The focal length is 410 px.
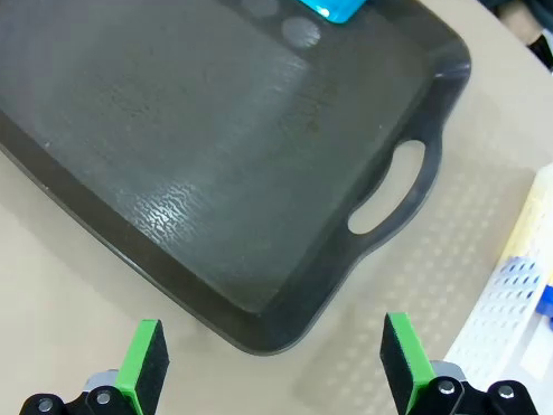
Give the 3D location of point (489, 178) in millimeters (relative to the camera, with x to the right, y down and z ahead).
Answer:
(177, -24, 304)

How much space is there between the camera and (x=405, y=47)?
305 millimetres

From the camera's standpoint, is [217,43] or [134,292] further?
[217,43]

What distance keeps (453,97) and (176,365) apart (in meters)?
0.272

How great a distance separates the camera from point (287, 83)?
11.03 inches

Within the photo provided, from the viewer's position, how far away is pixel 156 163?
25.6 cm

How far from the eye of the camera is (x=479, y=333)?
253 mm

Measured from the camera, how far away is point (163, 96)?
26.3 centimetres

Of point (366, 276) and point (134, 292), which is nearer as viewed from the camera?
point (134, 292)

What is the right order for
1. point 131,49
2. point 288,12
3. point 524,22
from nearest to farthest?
point 131,49 < point 288,12 < point 524,22

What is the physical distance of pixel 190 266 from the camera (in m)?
0.250

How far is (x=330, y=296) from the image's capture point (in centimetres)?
23.9

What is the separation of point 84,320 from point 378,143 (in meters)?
0.238

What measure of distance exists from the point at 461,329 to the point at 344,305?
3.87 inches

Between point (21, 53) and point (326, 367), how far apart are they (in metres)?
0.320

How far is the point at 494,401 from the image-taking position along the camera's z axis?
8.6 cm

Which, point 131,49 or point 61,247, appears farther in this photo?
point 131,49

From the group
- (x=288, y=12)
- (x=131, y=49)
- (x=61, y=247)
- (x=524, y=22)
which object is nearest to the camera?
(x=61, y=247)

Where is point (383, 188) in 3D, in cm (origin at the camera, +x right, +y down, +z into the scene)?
(7.5, -1.3, 27.9)

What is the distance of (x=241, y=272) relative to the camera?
25.6cm

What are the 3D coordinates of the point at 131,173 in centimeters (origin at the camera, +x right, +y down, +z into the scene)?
(-9.4, -2.2, 25.2)

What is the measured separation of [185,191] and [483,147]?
240mm

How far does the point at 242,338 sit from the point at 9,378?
0.559ft
